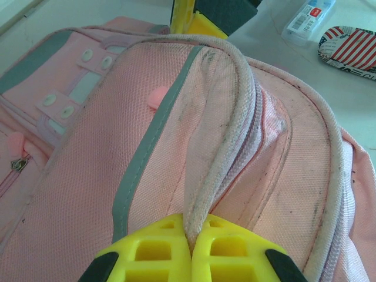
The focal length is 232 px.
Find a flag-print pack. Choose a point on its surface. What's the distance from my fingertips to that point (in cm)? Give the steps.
Where the fingertips would meet: at (192, 225), depth ≈ 9.3 cm
Flag-print pack: at (349, 47), depth ≈ 32.7 cm
Forward = object depth - fingertip depth = 32.7 - 9.3 = 23.4 cm
Right of the fingertips ≈ 22.9 cm
Down from the fingertips ≈ -16.6 cm
Distance = √(forward² + right² + down²) = √(23.4² + 22.9² + (-16.6)²) = 36.7 cm
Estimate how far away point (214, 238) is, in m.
0.071
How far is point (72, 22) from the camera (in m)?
0.411
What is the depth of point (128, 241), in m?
0.070
